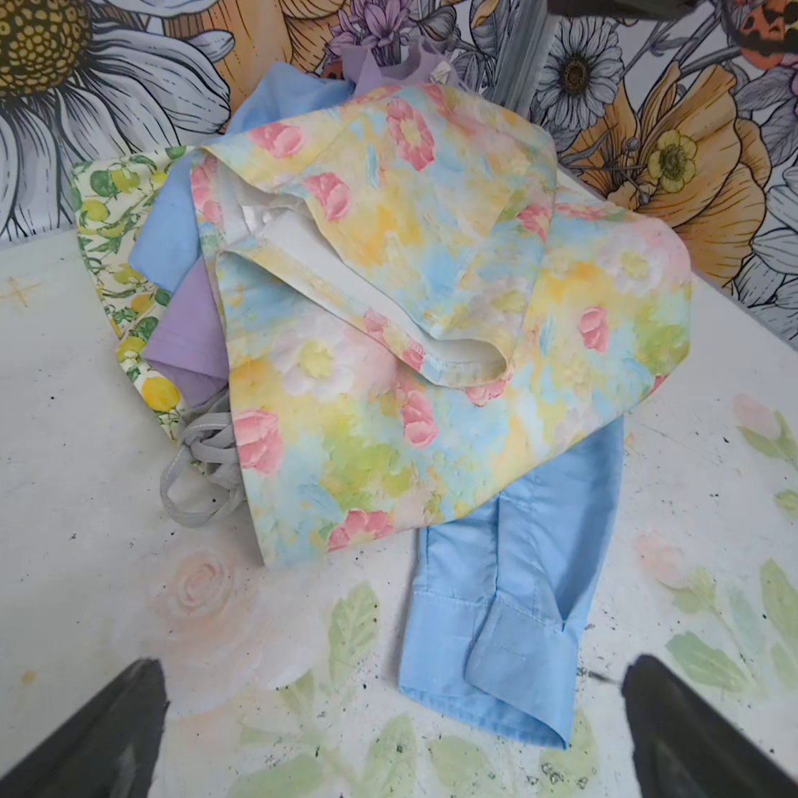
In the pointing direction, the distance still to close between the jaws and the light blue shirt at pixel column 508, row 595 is 155 mm.
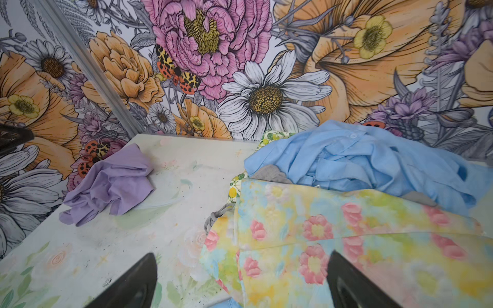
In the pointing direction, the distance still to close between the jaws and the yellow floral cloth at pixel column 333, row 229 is 132 mm.
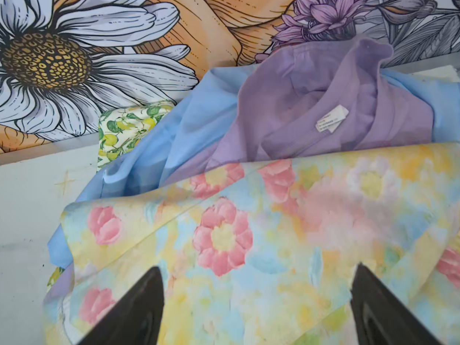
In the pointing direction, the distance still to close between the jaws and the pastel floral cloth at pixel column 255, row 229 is 77 mm.
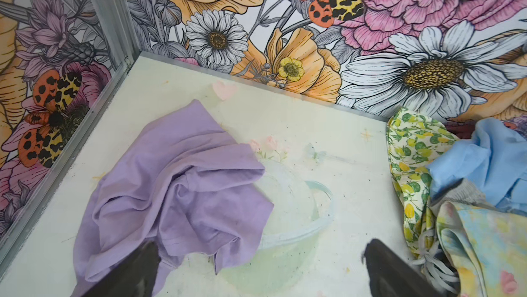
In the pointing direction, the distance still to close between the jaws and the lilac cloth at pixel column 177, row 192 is 167 mm.
